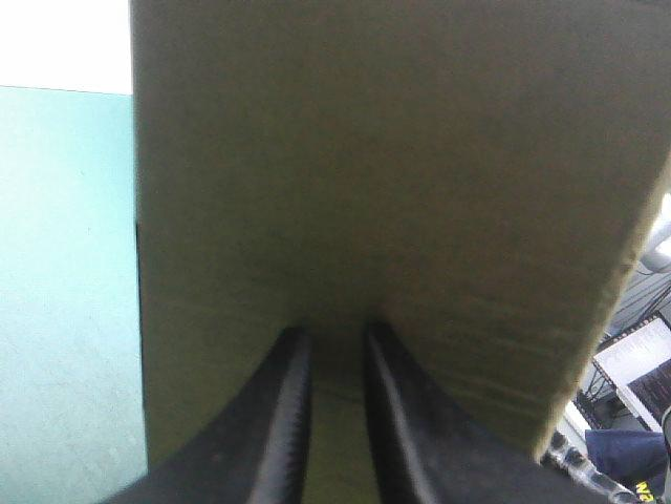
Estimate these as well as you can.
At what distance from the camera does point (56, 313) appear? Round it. 47 cm
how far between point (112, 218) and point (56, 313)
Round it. 16 cm
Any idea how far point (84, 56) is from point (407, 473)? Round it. 83 cm
